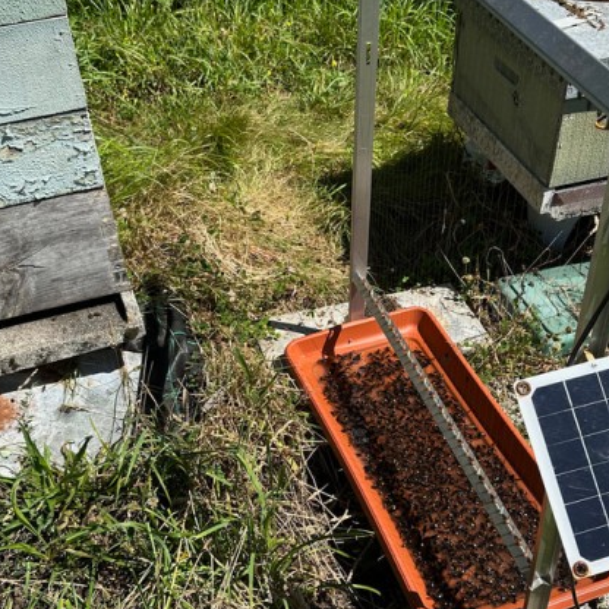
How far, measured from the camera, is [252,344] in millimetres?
3614

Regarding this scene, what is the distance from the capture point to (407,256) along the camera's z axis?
4339mm

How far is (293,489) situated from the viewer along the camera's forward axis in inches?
121

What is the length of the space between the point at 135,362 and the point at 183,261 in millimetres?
644

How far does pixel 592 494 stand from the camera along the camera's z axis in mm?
1712

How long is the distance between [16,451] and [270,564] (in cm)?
109

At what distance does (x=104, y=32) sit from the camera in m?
5.48

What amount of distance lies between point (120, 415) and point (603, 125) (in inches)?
83.8

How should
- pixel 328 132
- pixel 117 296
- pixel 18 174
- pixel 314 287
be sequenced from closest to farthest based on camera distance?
1. pixel 18 174
2. pixel 117 296
3. pixel 314 287
4. pixel 328 132

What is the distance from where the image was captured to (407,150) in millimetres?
4902

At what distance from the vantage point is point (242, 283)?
154 inches

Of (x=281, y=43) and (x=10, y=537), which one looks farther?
(x=281, y=43)

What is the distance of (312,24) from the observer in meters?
5.73

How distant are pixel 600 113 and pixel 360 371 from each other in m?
1.75

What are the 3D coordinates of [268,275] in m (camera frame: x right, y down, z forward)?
(-0.17, -0.13, 4.02)

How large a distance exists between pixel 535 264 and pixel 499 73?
3.03ft

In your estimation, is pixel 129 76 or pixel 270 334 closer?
pixel 270 334

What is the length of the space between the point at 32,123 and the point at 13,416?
46.6 inches

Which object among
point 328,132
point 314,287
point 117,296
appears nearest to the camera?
point 117,296

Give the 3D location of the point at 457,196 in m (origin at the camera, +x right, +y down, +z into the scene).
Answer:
(0.80, -0.56, 4.51)

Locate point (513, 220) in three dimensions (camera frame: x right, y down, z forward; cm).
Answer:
(105, -42, 434)

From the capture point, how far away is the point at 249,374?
130 inches
